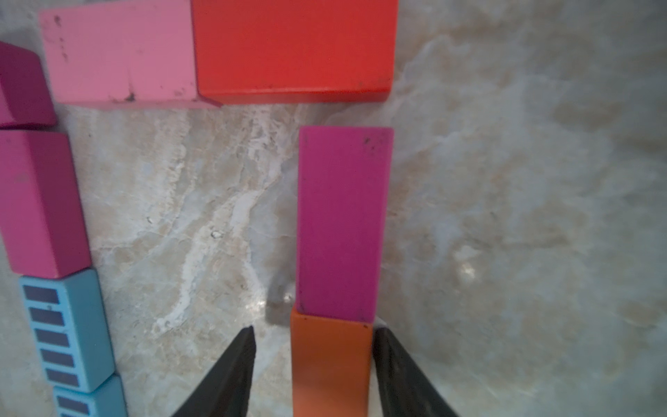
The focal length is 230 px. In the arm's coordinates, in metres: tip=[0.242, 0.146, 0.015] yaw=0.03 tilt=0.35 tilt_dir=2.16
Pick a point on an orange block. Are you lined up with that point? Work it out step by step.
Orange block: pixel (330, 364)
Where the gripper would land: (320, 341)
Gap right in the image ~ 0.005 m
Gap up in the image ~ -0.002 m
Image right, in the arm's axes = (cos(yaw), sin(yaw)) = (cos(0.03), sin(0.03)) = (1.000, 0.030)
Image up, in the arm's axes = (-sin(yaw), cos(yaw)) = (-0.030, 1.000)
Move = gap right * image right + gap up * image up = 0.005 * (1.000, 0.030) + (-0.002) * (-0.030, 1.000) = (0.005, -0.002) m
Goal = tip + move = (0.242, 0.146) + (0.005, -0.002) = (0.247, 0.144) m
Distance to move = sqrt(0.005**2 + (-0.002)**2) = 0.005 m
Lined up (within 0.02 m)? 0.005 < 0.02, so yes
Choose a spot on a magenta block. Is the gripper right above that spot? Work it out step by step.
Magenta block: pixel (343, 223)
Where the gripper would land: (320, 341)
Gap right in the image ~ 0.008 m
Gap up in the image ~ 0.049 m
Image right, in the arm's axes = (cos(yaw), sin(yaw)) = (cos(0.03), sin(0.03)) = (1.000, 0.030)
Image up, in the arm's axes = (-sin(yaw), cos(yaw)) = (-0.030, 1.000)
Move = gap right * image right + gap up * image up = 0.008 * (1.000, 0.030) + 0.049 * (-0.030, 1.000) = (0.007, 0.049) m
Goal = tip + move = (0.242, 0.146) + (0.007, 0.049) = (0.249, 0.195) m
Distance to move = sqrt(0.007**2 + 0.049**2) = 0.049 m
Lined up (within 0.02 m)? 0.049 >= 0.02, so no
